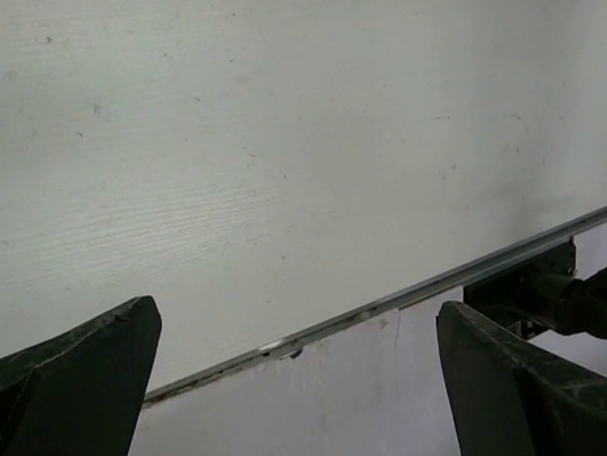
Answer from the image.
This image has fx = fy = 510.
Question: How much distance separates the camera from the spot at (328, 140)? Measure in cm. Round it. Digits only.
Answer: 42

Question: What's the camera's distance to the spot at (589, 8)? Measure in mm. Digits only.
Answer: 577

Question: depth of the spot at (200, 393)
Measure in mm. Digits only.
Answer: 395

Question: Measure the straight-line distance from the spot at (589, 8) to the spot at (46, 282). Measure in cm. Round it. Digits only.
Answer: 61

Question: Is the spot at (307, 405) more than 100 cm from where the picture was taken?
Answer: No.

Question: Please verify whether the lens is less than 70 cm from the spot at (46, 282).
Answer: Yes.

